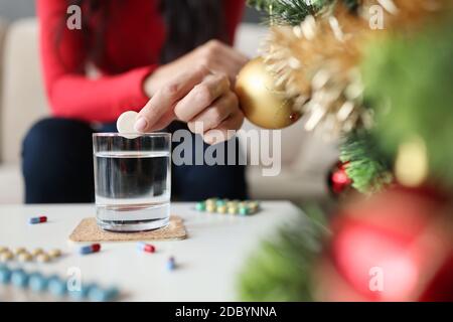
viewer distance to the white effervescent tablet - 25 inches
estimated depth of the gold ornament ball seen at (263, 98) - 22 inches
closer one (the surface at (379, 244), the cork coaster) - the surface at (379, 244)
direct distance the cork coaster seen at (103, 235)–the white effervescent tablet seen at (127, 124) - 5 inches
